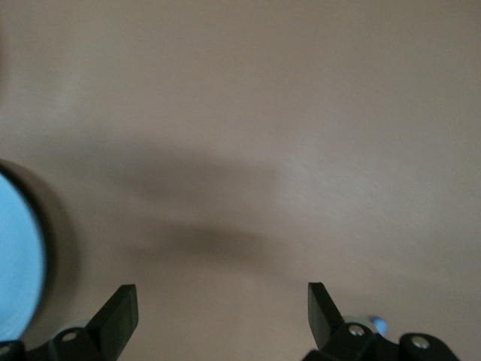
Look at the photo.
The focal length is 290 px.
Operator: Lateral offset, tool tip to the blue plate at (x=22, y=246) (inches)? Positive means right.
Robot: -7.1
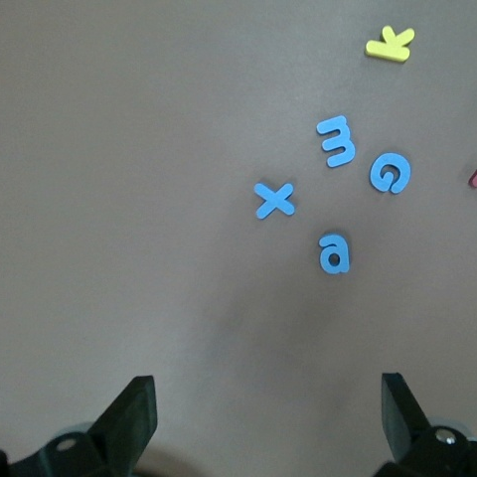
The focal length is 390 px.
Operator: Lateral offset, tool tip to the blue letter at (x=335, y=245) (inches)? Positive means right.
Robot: +1.8
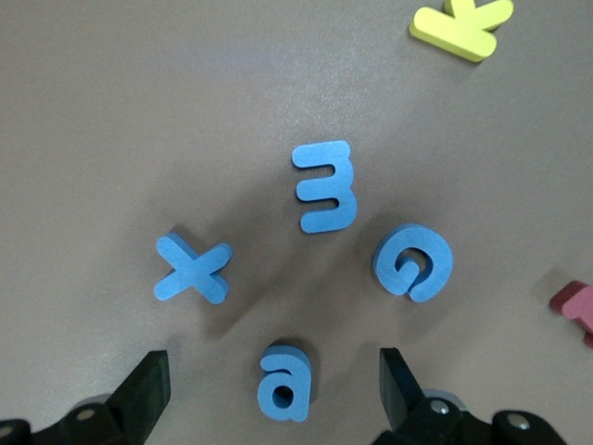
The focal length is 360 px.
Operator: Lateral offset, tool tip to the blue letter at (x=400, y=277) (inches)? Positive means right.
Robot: +2.1
